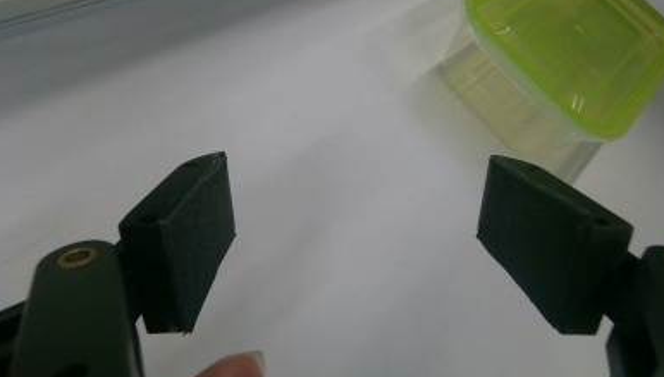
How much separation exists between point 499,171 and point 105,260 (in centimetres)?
9.4

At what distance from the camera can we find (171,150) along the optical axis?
0.17 m

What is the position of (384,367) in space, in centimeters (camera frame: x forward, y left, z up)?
(15.7, -2.2, -7.5)

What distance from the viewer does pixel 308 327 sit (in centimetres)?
15.4

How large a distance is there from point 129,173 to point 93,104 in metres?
0.04

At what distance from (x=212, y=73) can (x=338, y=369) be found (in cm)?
15.3

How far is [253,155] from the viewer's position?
0.18 m

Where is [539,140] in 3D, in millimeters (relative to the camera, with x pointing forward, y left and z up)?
(243, -136, 32)

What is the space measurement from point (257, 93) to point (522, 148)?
0.17 meters

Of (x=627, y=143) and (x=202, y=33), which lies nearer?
(x=202, y=33)

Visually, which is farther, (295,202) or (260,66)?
(260,66)

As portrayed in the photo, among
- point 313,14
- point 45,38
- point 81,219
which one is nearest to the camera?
point 81,219

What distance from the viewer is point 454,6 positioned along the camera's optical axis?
279 mm

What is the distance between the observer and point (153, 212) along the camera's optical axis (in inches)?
2.93

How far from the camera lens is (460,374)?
16.4 centimetres

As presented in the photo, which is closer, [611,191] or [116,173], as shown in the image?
[116,173]

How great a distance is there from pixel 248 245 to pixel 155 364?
55 mm

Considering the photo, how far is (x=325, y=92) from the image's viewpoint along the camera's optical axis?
21.0 cm

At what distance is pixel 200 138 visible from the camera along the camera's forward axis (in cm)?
17.6

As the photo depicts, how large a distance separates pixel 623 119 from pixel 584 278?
175 mm

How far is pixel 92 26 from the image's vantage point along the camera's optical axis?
0.18 m

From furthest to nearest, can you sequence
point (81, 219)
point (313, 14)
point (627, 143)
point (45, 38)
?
1. point (627, 143)
2. point (313, 14)
3. point (45, 38)
4. point (81, 219)

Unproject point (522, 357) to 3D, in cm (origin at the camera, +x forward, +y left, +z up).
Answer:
(17.6, -9.0, -8.0)
